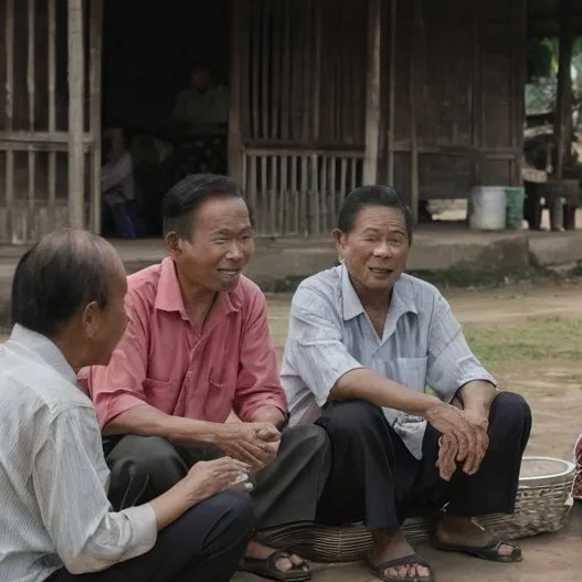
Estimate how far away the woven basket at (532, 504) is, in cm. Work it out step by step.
Edge pixels: (485, 519), (566, 518)
Physical size ≈ 27.6 cm
Size in the image = √((566 - 485)² + (519 - 518)²) = 81 px
Focal length ≈ 1390 px
Depth = focal length · physical size / size in the image = 1390 · 27.6 / 81 = 473.6 cm
